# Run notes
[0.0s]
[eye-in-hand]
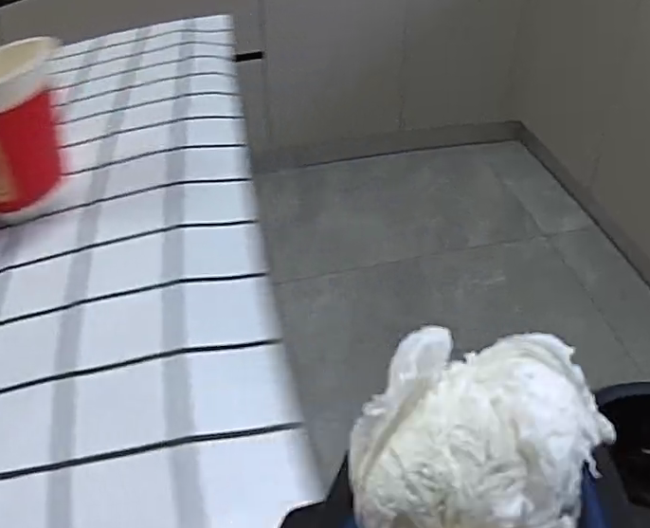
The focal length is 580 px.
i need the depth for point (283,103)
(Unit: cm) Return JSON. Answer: {"value_cm": 174.2}
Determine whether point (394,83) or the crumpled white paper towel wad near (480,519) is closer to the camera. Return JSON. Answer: {"value": "crumpled white paper towel wad near (480,519)"}
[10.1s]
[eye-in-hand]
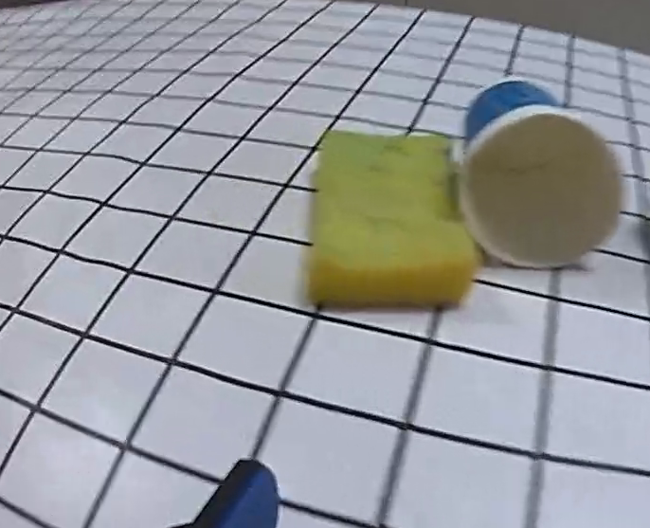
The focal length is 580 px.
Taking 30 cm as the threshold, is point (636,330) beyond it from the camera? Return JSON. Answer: {"value": false}
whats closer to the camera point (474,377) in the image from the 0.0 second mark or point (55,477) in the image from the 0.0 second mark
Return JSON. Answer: {"value": "point (474,377) in the image from the 0.0 second mark"}
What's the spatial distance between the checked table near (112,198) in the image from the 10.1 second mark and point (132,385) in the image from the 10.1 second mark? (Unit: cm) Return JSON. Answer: {"value_cm": 12.0}
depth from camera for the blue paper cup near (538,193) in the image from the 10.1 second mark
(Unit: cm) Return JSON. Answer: {"value_cm": 21.4}
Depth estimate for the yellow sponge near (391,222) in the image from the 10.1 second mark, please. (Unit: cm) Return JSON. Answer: {"value_cm": 22.3}
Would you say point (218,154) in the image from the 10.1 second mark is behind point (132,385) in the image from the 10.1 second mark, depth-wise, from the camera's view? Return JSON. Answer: {"value": true}
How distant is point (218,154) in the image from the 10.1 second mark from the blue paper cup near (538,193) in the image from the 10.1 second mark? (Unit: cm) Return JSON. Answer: {"value_cm": 17.1}
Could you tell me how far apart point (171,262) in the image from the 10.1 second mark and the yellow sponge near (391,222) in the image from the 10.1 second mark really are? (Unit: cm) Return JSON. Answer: {"value_cm": 9.5}
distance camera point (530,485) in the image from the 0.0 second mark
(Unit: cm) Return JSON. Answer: {"value_cm": 8.8}
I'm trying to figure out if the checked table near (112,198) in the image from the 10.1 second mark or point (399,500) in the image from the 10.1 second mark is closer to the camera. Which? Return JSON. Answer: {"value": "point (399,500) in the image from the 10.1 second mark"}
